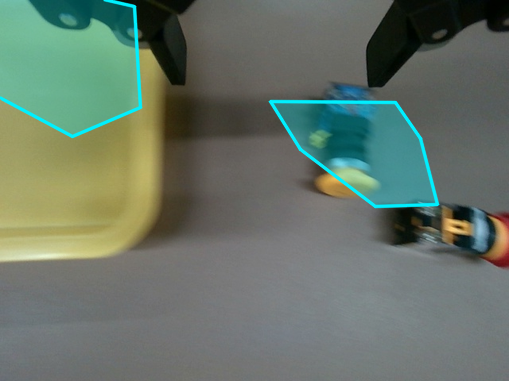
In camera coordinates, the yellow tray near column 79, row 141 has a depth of 226 millimetres.
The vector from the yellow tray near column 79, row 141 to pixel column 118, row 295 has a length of 115 millimetres.
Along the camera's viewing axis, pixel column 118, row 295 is 204 millimetres out.
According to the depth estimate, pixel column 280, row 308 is 209 millimetres from the camera.
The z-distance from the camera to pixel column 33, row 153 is 222 millimetres.
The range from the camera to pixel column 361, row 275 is 217 millimetres.
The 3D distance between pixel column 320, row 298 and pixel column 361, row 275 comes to 34 millimetres.
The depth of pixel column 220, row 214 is 221 millimetres.
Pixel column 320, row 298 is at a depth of 212 millimetres.
